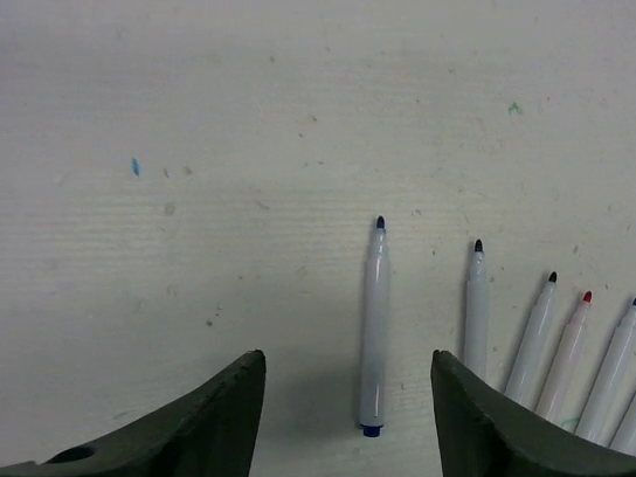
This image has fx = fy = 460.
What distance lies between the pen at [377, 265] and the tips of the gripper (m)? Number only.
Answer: 0.052
